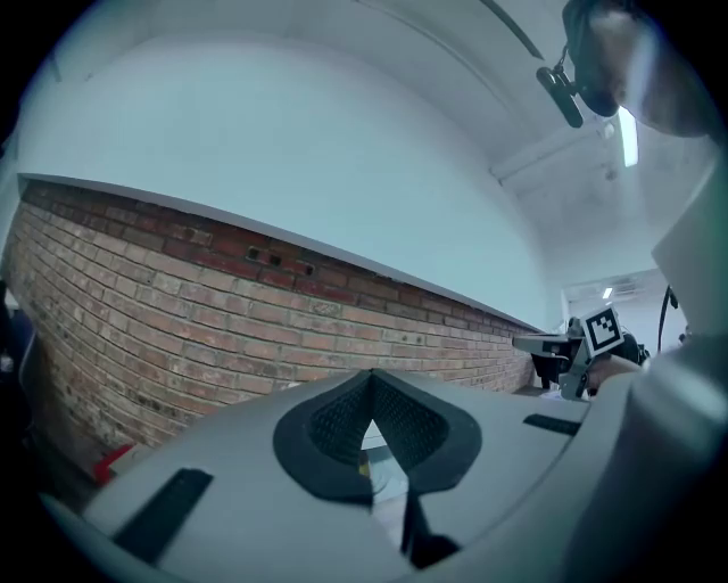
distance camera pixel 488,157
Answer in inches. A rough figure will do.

It's 56 inches away.

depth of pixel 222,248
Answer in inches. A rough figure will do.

Somewhere near 18 inches.

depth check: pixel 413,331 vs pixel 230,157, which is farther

It would be pixel 413,331.

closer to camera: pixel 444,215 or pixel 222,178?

Pixel 222,178 is closest.

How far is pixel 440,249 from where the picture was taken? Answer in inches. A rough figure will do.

Close to 28 inches.

